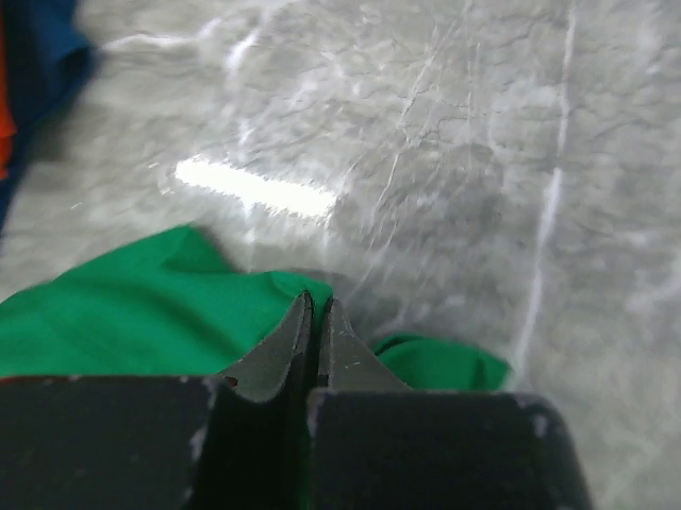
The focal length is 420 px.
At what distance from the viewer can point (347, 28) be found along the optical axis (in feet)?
0.55

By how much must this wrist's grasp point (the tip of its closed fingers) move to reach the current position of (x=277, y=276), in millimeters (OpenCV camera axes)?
(-20, -10, 27)

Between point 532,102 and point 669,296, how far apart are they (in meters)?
0.10

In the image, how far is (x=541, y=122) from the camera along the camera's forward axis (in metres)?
0.17

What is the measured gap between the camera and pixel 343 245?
0.578ft

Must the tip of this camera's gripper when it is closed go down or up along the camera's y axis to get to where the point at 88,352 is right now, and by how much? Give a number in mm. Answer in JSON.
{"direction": "down", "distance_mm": 24}

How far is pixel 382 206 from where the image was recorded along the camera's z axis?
6.85 inches

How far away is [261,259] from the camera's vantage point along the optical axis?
0.18m

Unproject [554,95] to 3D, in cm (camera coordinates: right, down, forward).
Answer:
(8.7, -6.6, 16.7)

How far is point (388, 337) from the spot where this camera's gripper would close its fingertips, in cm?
4.3

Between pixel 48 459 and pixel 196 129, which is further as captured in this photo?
pixel 196 129

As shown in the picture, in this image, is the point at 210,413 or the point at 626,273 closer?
the point at 210,413

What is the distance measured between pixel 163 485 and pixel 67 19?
203 mm

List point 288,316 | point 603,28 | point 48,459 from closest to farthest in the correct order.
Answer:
point 48,459
point 288,316
point 603,28

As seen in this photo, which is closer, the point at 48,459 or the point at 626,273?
the point at 48,459

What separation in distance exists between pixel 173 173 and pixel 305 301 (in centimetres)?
8.6

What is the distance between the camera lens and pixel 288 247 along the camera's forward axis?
17.7 cm

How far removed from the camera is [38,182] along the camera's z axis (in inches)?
7.05

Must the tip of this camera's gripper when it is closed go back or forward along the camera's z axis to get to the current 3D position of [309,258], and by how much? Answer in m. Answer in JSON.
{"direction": "forward", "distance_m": 0.028}

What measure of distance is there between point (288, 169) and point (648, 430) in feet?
0.63

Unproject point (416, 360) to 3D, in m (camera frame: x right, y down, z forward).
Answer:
(0.033, 0.044, 0.178)

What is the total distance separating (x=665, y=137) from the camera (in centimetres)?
16.7

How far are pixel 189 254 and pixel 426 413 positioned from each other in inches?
6.27

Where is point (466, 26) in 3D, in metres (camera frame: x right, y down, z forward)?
(0.051, -0.093, 0.166)

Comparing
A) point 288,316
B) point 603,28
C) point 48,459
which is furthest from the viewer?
point 603,28

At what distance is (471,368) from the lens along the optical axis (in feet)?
0.58

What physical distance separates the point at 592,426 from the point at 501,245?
0.293 feet
